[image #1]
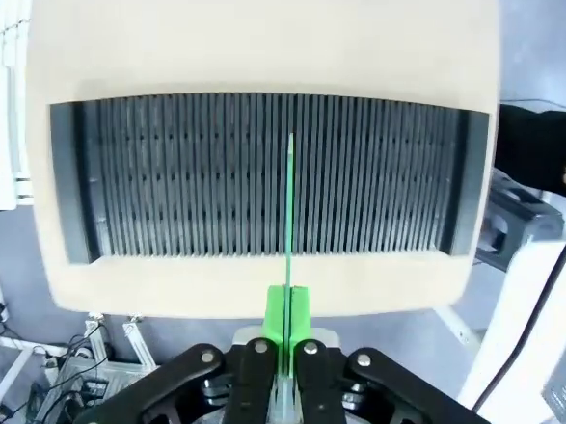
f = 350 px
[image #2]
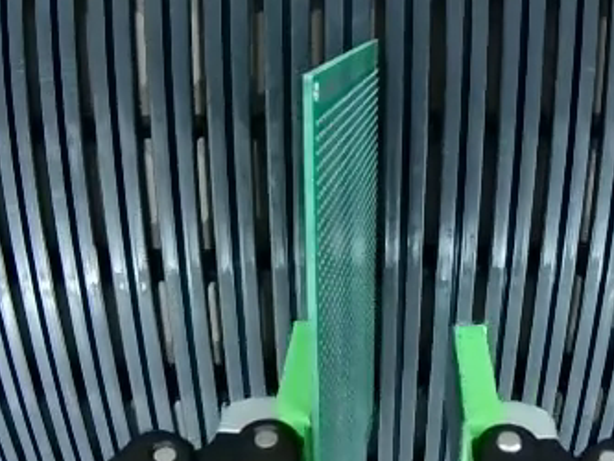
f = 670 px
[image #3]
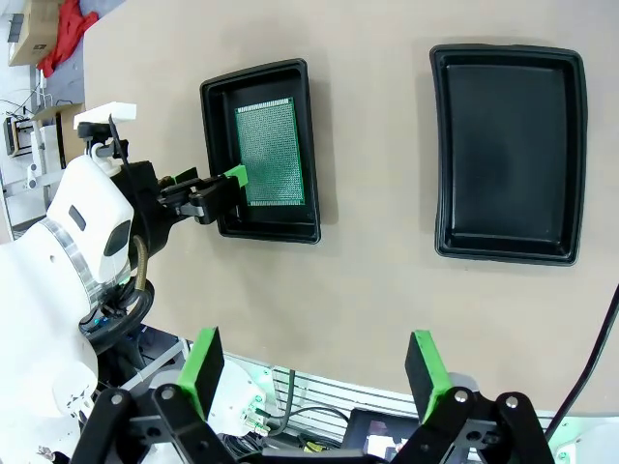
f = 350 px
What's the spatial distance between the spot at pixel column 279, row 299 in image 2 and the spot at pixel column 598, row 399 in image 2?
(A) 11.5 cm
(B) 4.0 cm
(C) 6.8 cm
A
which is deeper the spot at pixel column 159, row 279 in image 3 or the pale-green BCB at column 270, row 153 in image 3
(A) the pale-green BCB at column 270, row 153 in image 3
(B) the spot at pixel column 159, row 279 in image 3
B
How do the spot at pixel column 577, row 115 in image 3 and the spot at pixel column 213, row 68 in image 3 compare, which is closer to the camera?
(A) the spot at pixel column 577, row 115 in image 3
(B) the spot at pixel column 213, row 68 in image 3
A
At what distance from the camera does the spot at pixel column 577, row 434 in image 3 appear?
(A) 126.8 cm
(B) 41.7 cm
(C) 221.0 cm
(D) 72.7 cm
B
